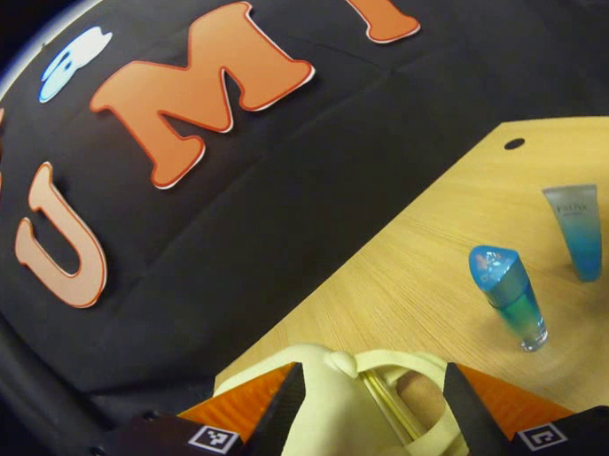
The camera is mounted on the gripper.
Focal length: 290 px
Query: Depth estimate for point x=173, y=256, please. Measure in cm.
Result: roughly 53.7 cm
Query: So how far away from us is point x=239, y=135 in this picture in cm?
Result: roughly 49.9 cm
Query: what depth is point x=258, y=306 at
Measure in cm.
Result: roughly 62.8 cm
